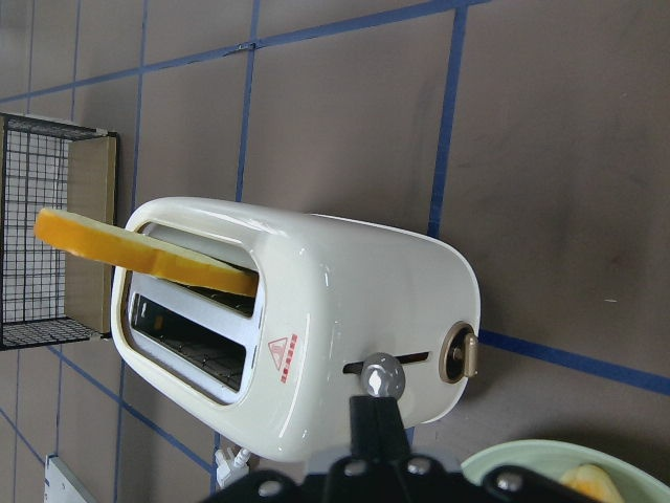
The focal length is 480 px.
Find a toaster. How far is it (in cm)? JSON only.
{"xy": [264, 366], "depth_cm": 24.5}
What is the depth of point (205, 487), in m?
0.578
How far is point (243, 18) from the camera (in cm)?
52.4
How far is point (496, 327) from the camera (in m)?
0.338
